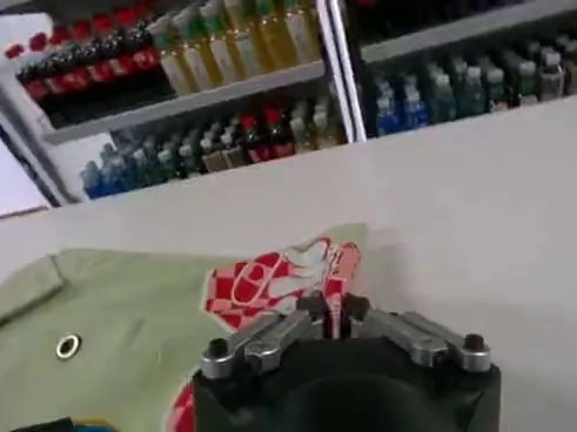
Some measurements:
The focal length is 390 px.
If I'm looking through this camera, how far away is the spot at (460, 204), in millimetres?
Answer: Looks like 267 mm.
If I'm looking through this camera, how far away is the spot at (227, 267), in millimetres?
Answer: About 285 mm.
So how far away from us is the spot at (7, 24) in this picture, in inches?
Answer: Maybe 66.7 in.
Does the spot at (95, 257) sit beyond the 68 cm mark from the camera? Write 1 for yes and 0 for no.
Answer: 0
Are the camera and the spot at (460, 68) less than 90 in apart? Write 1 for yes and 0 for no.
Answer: 1
